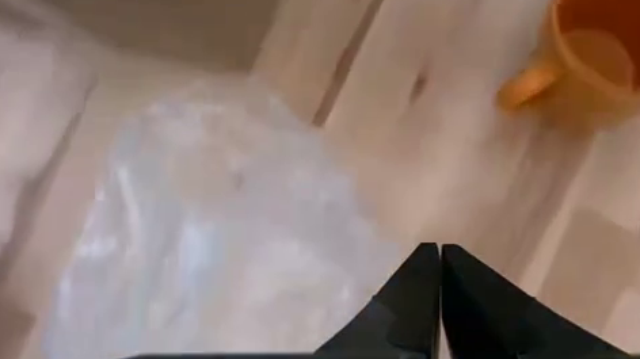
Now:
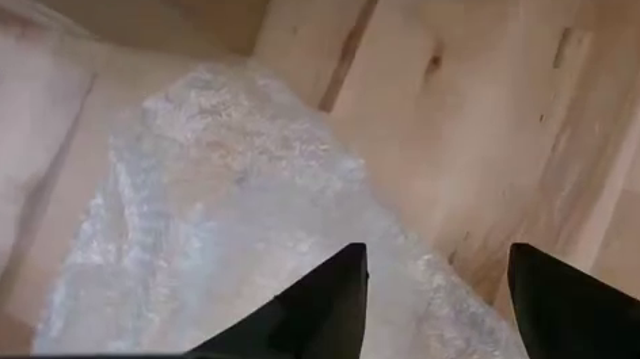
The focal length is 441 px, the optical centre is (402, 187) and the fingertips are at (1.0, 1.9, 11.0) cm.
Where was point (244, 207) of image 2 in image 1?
[241, 209]
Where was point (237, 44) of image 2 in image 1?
[239, 60]
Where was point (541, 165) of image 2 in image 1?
[506, 187]
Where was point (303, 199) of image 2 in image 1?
[294, 204]
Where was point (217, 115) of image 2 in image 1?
[218, 125]
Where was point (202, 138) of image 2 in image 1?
[203, 145]
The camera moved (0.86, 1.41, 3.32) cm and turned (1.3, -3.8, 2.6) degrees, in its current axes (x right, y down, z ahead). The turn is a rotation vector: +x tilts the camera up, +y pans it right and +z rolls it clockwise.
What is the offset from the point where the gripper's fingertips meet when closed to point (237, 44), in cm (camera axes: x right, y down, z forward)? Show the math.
Same point in image 1: (239, 60)
Lens distortion: small
With the camera's turn undone = (239, 60) rotated by (-1.3, 3.8, -2.6) degrees = (267, 80)
Shift in y = 80 - 44 = 36 px
Pixels from centre = 80 - 187 = -107 px
Depth = (focal length * move down - pixels from centre * move ahead) / shift = (441 * 1.41 - (-107) * 3.32) / 36 = (621.81 - (-355.24)) / 36 = 977.05 / 36 = 27.1 cm
Right of the camera = (x - centre x) * depth / focal length = (237 - 402) * 27.1 / 441 = -10.1 cm
Down from the camera = (y - centre y) * depth / focal length = (44 - 187) * 27.1 / 441 = -8.8 cm
From the fingertips = (right, down, depth) - fingertips = (-10.1, -8.8, 27.1) - (1.0, 1.9, 11.0) = (-11.1, -10.7, 16.1) cm
Between the fingers? no
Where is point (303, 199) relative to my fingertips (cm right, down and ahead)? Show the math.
Same point in image 1: (294, 204)
Lens distortion: small
With the camera's turn undone = (294, 204) rotated by (-1.3, 3.8, -2.6) degrees = (326, 218)
Shift in x = 326 - 303 = 23 px
Pixels from centre = 326 - 402 = -76 px
Depth = (focal length * move right - pixels from centre * move ahead) / shift = (441 * 0.86 - (-76) * 3.32) / 23 = (379.26 - (-252.32)) / 23 = 631.58 / 23 = 27.5 cm
Right of the camera = (x - centre x) * depth / focal length = (303 - 402) * 27.5 / 441 = -6.2 cm
Down from the camera = (y - centre y) * depth / focal length = (199 - 187) * 27.5 / 441 = 0.7 cm
From the fingertips = (right, down, depth) - fingertips = (-6.2, 0.7, 27.5) - (1.0, 1.9, 11.0) = (-7.2, -1.2, 16.5) cm
Between the fingers? no
